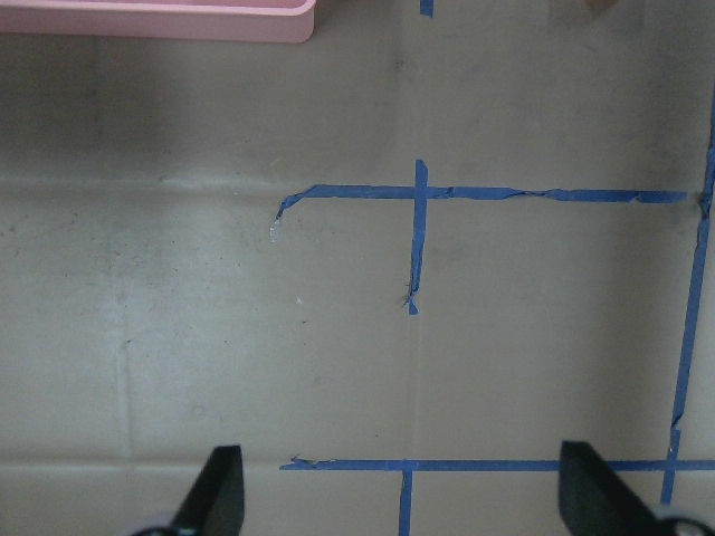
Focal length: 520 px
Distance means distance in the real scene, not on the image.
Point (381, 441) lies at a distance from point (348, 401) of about 2 inches.
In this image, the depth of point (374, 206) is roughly 17 inches.
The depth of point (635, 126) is 16 inches.
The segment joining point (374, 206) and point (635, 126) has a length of 9 inches.
